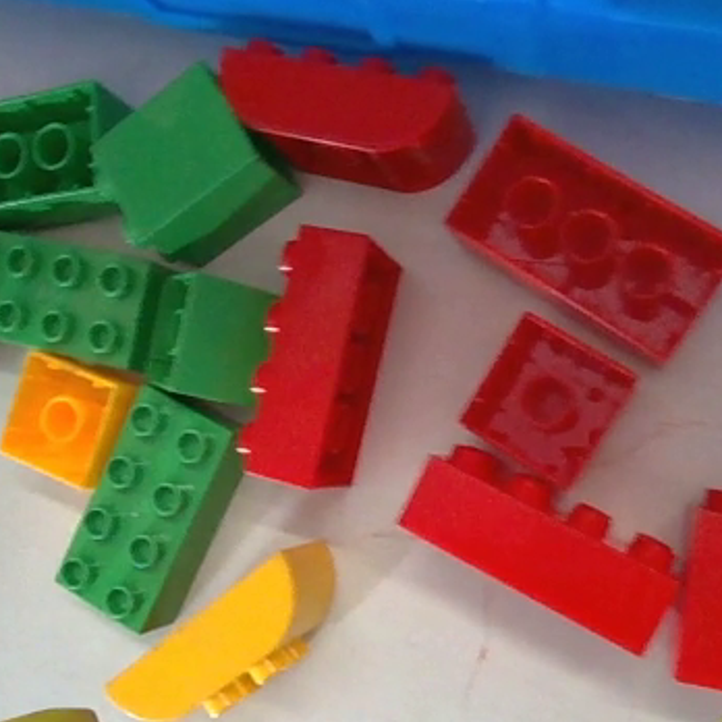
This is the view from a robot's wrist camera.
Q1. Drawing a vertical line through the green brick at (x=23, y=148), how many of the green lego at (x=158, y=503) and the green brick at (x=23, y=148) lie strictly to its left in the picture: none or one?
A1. none

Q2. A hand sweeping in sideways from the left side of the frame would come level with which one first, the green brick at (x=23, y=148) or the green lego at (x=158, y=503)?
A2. the green brick

